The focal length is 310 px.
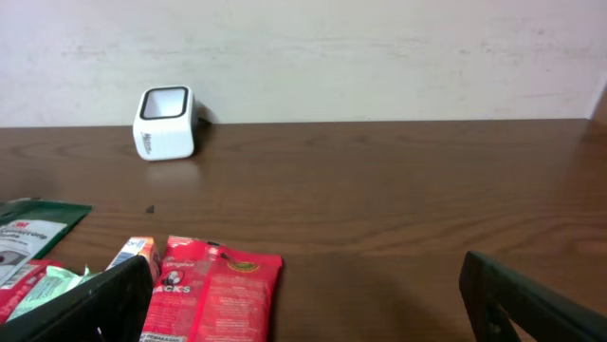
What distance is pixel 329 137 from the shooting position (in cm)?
55.4

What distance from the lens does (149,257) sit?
25.7 centimetres

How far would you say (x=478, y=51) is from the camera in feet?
1.766

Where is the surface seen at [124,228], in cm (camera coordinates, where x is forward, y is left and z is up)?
(35.9, 20.6, -6.9)

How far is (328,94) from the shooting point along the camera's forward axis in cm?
58.5

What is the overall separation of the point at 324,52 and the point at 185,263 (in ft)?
1.403

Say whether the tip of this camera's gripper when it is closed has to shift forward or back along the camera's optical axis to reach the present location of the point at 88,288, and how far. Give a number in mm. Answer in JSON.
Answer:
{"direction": "back", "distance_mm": 24}

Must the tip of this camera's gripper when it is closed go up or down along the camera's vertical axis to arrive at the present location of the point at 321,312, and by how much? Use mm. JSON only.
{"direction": "down", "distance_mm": 86}

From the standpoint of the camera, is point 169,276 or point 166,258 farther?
point 166,258

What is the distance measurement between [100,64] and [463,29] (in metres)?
0.655

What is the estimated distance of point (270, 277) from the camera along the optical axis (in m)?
0.264

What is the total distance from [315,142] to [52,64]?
51.4 centimetres

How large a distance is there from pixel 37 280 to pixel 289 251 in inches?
9.17

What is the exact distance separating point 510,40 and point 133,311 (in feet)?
2.158

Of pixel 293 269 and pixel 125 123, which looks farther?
pixel 125 123

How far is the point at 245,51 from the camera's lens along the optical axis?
1.803 feet

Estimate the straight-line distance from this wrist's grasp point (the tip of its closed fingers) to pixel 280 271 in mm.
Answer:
215

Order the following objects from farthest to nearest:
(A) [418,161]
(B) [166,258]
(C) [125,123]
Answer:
(C) [125,123] → (A) [418,161] → (B) [166,258]

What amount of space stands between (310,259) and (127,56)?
508mm

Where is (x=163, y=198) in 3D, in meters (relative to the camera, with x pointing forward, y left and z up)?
(0.409, 0.183, -0.038)

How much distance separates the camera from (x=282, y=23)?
52.4cm

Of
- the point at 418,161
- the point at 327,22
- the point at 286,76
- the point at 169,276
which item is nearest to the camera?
the point at 169,276

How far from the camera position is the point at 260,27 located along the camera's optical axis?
52.8cm

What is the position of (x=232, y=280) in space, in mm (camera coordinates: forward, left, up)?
(251, 55, -91)

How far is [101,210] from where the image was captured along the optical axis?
0.388 metres

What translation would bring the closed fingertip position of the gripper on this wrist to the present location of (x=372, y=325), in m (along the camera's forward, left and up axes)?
(0.155, -0.059, -0.092)

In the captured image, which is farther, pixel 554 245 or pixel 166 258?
pixel 554 245
